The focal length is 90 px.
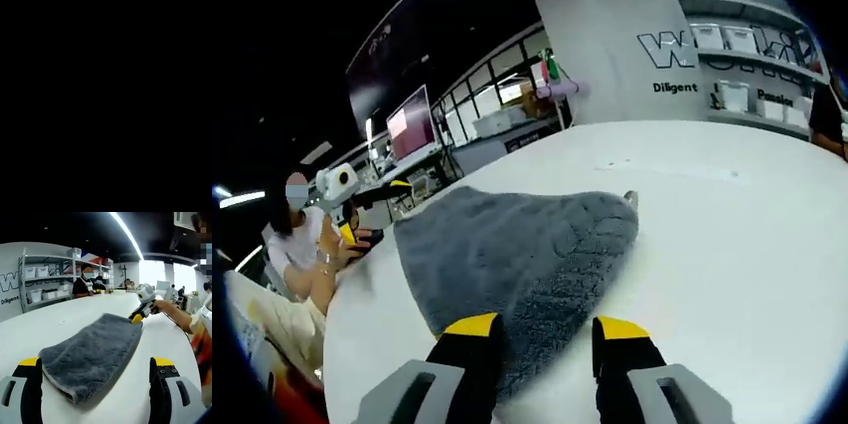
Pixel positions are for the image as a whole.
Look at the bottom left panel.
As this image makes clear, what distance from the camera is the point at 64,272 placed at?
8.994ft

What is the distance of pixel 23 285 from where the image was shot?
122.3 cm

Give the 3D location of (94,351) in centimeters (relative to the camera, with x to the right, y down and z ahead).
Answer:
(-2.6, 8.0, 21.2)

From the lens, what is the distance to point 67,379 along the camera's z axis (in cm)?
12.7

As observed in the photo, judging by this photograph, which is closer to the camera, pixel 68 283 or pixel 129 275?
pixel 68 283

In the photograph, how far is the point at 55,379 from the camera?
0.396 feet

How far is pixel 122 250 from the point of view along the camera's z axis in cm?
410.0

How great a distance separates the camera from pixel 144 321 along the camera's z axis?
45.6cm

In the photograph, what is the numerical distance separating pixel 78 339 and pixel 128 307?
0.56 m

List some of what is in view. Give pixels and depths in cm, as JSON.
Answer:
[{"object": "grey towel", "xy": [91, 355], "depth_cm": 19.8}, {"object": "white table", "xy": [32, 329], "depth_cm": 35.6}]

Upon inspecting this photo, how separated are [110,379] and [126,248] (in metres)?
5.25

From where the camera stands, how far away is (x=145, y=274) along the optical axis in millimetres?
5309

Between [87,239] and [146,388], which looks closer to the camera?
[146,388]

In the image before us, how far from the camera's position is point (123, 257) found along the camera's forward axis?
205.05 inches

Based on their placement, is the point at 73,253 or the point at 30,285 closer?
the point at 30,285

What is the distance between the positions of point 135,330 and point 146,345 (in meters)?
0.06

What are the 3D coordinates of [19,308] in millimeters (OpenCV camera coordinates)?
(-2200, -260, 1615)

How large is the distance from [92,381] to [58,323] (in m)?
0.39
